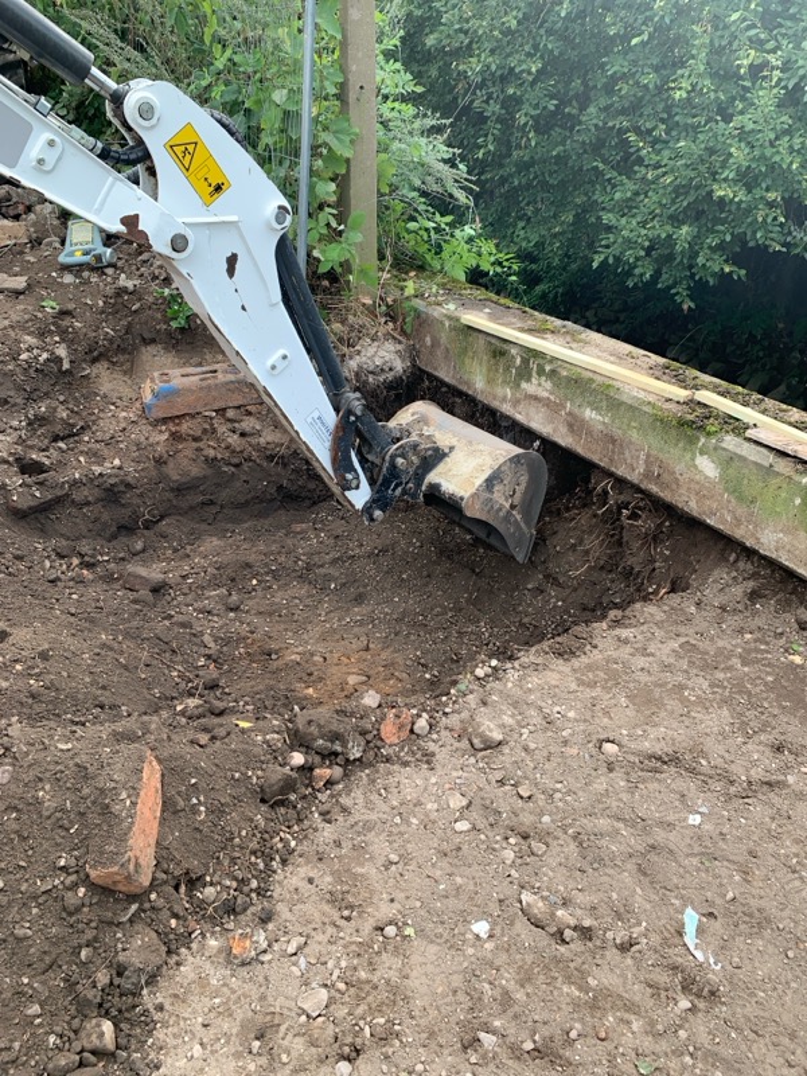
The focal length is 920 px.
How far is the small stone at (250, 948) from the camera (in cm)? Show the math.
Endpoints: (228, 946), (268, 946)
Real size ≈ 10.6 cm
Apparent size = 268 - 228 = 40 px
Depth = focal length · real size / apparent size = 920 · 10.6 / 40 = 243.8 cm
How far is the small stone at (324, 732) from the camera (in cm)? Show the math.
Endpoints: (293, 720), (364, 750)
Real size ≈ 25.3 cm
Apparent size = √((364 - 293)² + (750 - 720)²) = 77 px
Depth = focal length · real size / apparent size = 920 · 25.3 / 77 = 302.3 cm
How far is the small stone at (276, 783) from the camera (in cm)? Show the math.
Endpoints: (259, 786), (298, 786)
Real size ≈ 11.8 cm
Apparent size = 298 - 259 = 39 px
Depth = focal length · real size / apparent size = 920 · 11.8 / 39 = 278.4 cm
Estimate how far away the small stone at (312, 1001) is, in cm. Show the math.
Endpoints: (303, 1012), (326, 989)
Real size ≈ 8.3 cm
Apparent size = √((326 - 303)² + (1012 - 989)²) = 33 px
Depth = focal length · real size / apparent size = 920 · 8.3 / 33 = 231.4 cm
